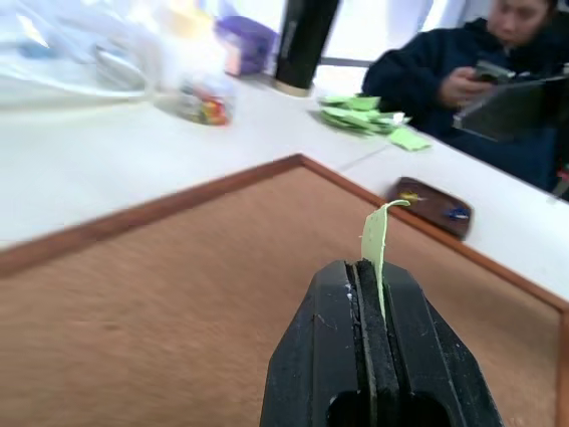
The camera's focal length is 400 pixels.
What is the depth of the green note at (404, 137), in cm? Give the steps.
Physical span ≈ 5.8 cm
Edge pixels: (392, 131), (424, 148)
Apparent span = √((424 − 392)² + (148 − 131)²) = 36 px
Depth = focal length × physical span ÷ apparent span = 400 × 5.8 ÷ 36 = 64.4 cm
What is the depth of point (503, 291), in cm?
31.6
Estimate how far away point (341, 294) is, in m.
0.071
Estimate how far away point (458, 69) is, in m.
0.922
